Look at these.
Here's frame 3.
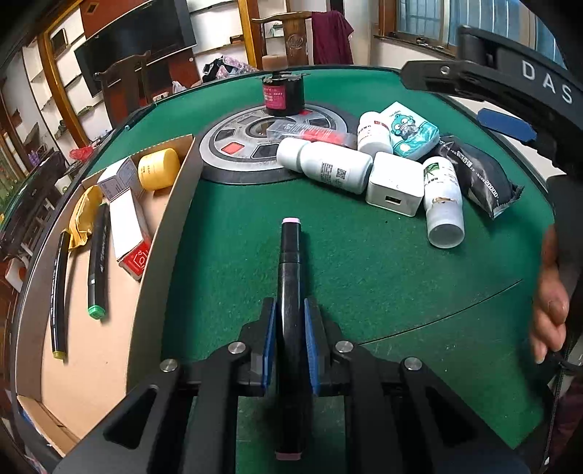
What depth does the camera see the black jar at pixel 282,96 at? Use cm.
25.4 cm

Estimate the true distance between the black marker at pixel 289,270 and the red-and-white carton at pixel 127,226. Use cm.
12.7 cm

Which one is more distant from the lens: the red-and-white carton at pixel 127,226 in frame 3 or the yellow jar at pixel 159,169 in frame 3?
the yellow jar

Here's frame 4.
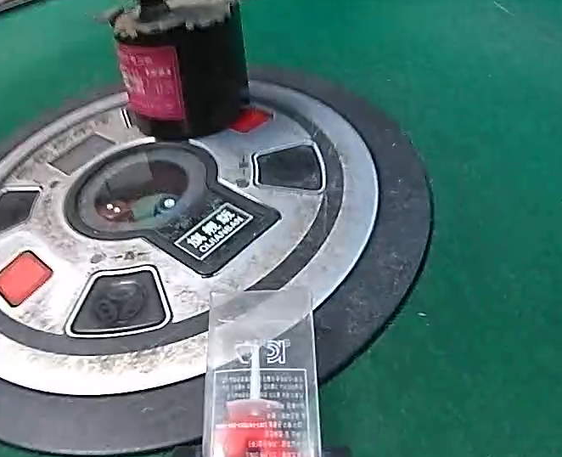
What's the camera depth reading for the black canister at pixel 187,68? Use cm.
21.5 cm

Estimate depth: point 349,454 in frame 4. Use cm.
10.9 cm

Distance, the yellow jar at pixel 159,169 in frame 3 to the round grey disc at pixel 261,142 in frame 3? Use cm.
12.1 cm

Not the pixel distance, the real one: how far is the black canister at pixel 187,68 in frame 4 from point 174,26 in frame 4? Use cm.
2.0 cm

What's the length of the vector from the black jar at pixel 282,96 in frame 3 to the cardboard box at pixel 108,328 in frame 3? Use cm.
32.2 cm

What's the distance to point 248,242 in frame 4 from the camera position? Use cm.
18.7 cm

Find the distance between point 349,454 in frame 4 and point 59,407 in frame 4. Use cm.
9.1 cm

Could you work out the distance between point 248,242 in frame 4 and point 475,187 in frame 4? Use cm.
9.7 cm

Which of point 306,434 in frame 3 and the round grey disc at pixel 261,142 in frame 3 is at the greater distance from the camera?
the round grey disc at pixel 261,142 in frame 3

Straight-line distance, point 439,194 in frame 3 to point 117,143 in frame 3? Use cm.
58.4 cm

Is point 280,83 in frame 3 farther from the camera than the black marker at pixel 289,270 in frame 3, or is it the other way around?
point 280,83 in frame 3

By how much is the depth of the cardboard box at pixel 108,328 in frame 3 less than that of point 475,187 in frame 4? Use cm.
8.4 cm

